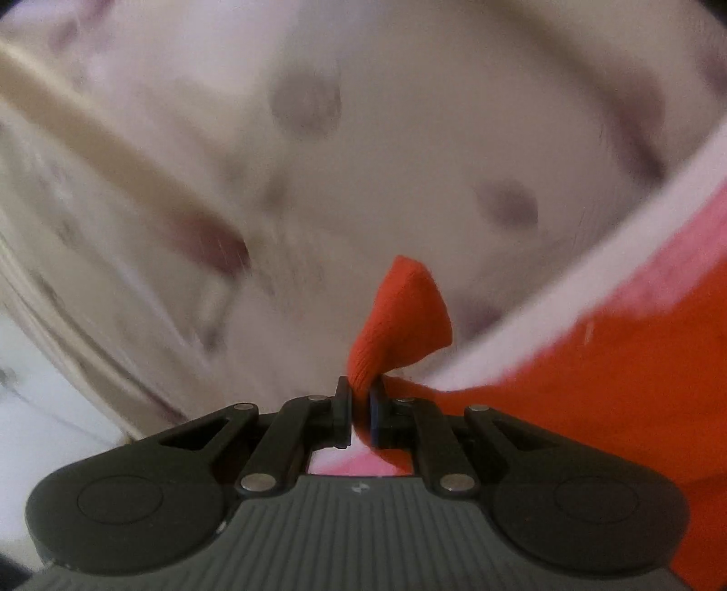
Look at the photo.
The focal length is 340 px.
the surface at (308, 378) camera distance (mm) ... 526
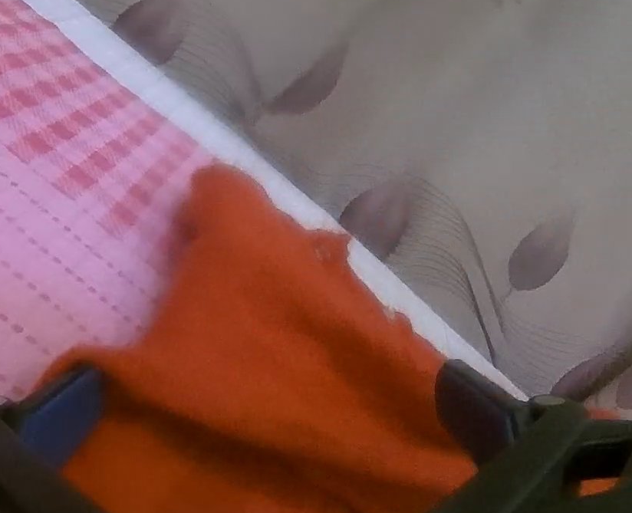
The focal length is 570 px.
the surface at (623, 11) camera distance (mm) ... 411
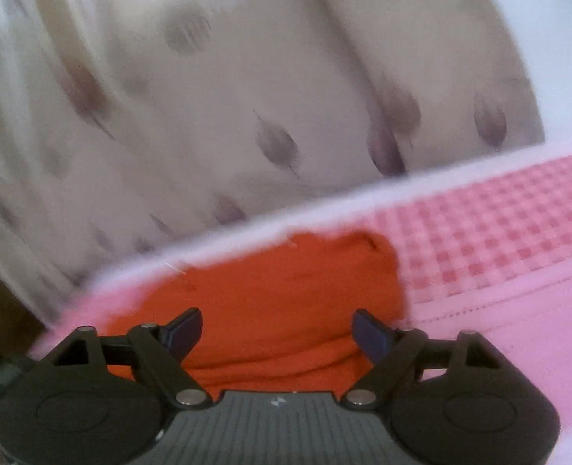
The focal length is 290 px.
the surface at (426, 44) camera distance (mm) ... 242
